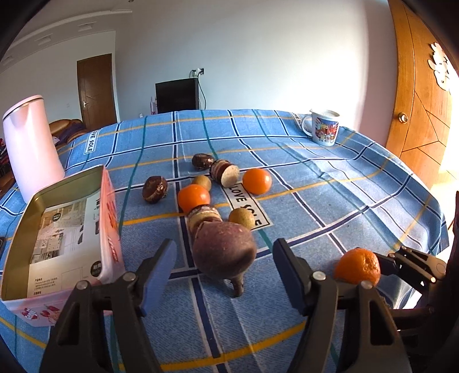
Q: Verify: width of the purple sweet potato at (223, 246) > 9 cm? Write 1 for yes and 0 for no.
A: 0
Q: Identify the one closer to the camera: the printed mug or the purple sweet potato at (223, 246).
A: The purple sweet potato.
